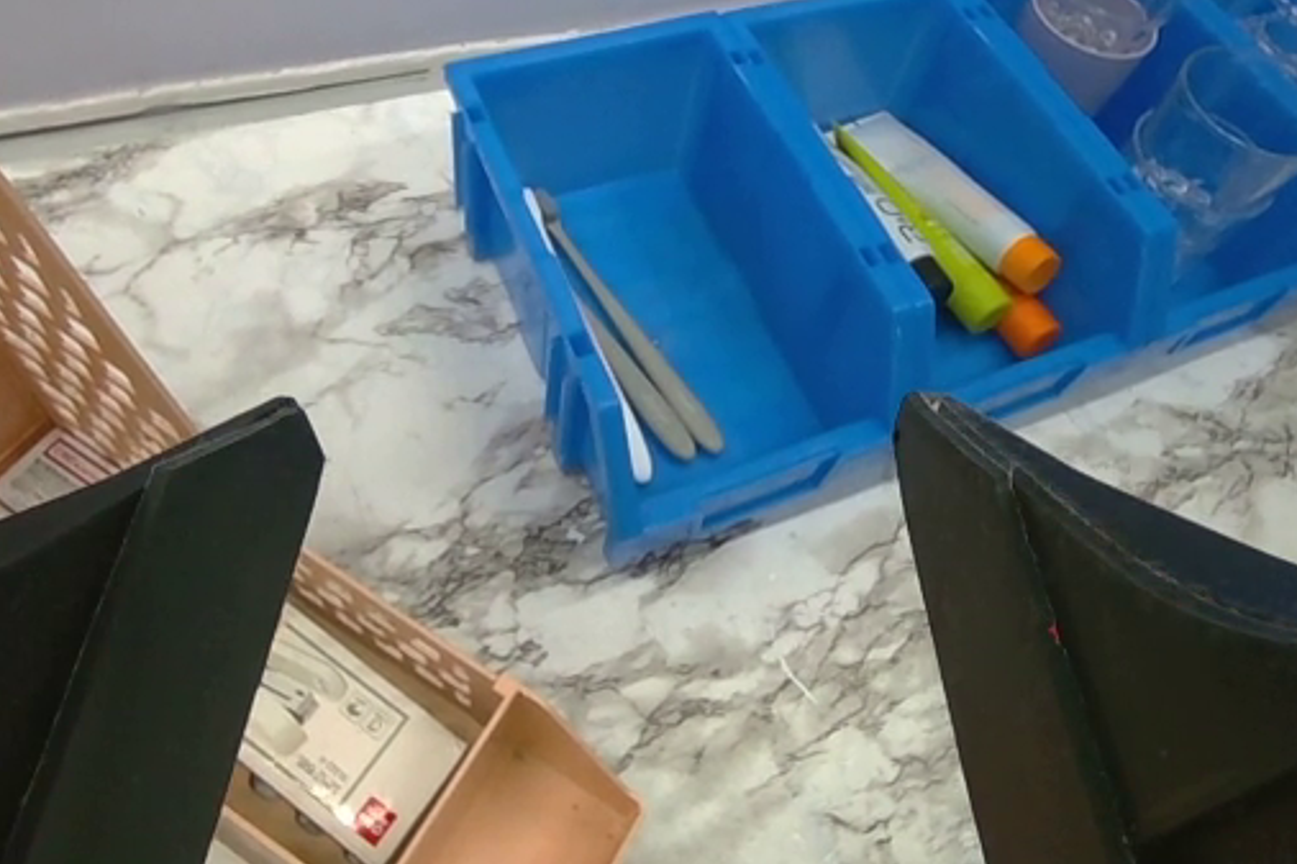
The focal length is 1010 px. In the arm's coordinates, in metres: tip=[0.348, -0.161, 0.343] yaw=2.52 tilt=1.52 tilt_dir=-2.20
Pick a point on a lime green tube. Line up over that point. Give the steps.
Lime green tube: at (977, 303)
Going straight down, the gripper lands at: (521, 817)
Error right in the picture ≈ 0.229 m
Error up in the picture ≈ 0.247 m
Picture right, in the arm's axes = (cos(yaw), sin(yaw)) = (cos(2.52), sin(2.52)) = (-0.813, 0.582)
Picture up, in the arm's axes = (-sin(yaw), cos(yaw)) = (-0.582, -0.813)
Move = error right * picture right + error up * picture up = 0.229 * (-0.813, 0.582) + 0.247 * (-0.582, -0.813) = (-0.330, -0.068) m
Goal = tip + move = (0.348, -0.161) + (-0.330, -0.068) = (0.018, -0.229) m
Length of the move = sqrt((-0.330)^2 + (-0.068)^2) = 0.337 m
Lined up before the move (within 0.02 m)? 0.337 >= 0.02, so no
